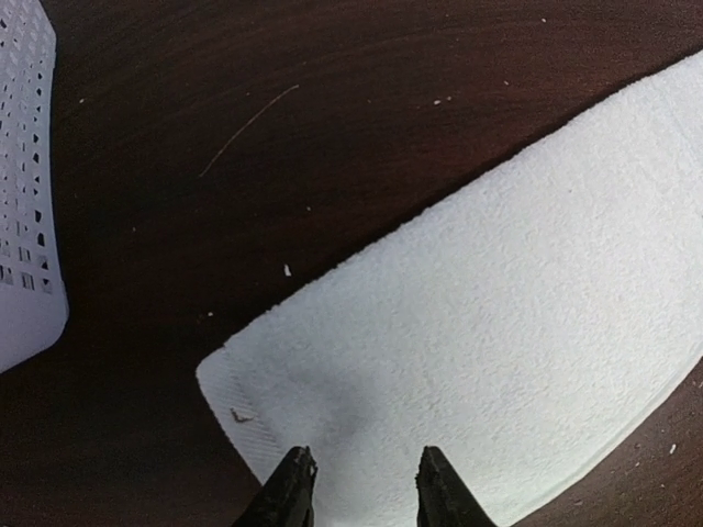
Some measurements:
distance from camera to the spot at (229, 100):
13.9 cm.
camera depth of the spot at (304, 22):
14.2 cm.
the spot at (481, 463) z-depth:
12.2 cm.
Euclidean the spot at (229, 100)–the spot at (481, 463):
17.9 cm.
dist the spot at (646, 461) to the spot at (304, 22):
25.7 cm.
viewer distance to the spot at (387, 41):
14.0 cm.
